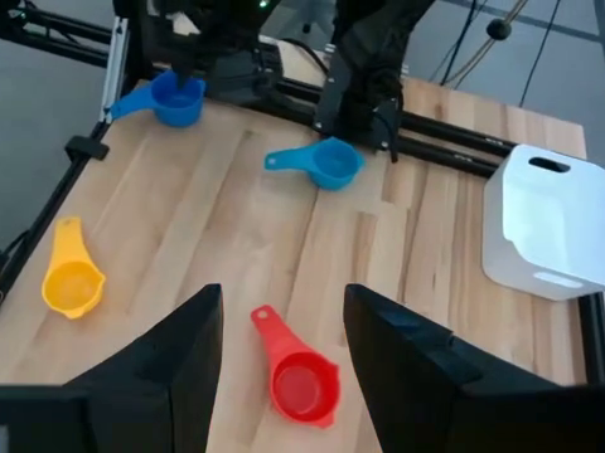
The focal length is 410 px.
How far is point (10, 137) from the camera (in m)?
1.616
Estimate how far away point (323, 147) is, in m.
0.597
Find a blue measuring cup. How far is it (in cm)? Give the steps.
Location: (175, 102)
Edges: (129, 94), (202, 102)
Size in the image = sqrt((202 - 129)**2 + (102 - 94)**2) = 73 px
Actual size ~ 10.8 cm
Distance = focal length * actual size / size in the image = 410 * 10.8 / 73 = 60.7 cm
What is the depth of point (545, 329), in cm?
54.4
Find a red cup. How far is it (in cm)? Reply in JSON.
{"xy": [305, 379], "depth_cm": 47.1}
